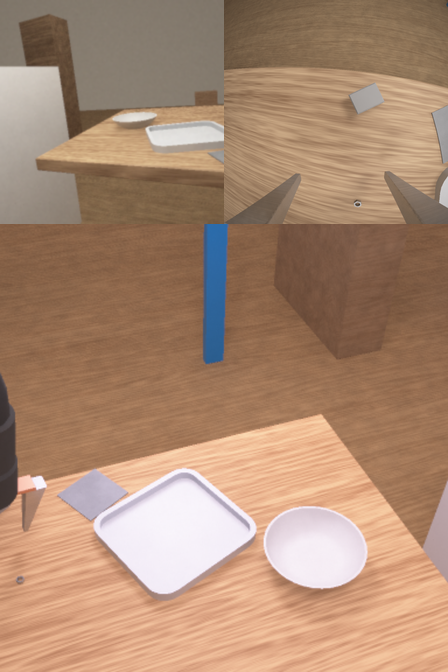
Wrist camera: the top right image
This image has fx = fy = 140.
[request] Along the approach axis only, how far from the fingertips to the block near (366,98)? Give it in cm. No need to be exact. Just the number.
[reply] 2
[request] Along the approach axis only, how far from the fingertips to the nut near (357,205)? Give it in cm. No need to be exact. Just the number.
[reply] 2
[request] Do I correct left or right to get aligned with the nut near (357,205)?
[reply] right
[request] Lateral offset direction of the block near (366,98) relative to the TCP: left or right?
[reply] right
